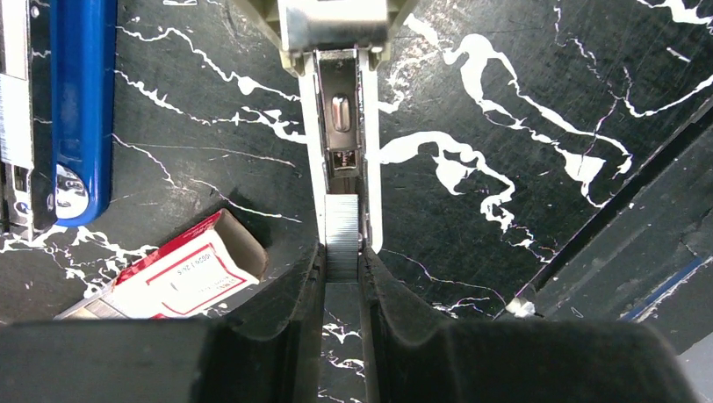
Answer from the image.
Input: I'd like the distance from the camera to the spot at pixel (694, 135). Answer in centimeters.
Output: 17.6 cm
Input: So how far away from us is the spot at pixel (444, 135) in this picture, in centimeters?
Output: 16.7 cm
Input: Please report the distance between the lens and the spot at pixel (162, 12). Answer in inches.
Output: 5.4 in
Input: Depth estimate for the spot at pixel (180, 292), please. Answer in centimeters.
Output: 17.4 cm
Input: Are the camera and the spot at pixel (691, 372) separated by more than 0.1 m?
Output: Yes
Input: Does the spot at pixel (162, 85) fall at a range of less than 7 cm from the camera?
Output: No
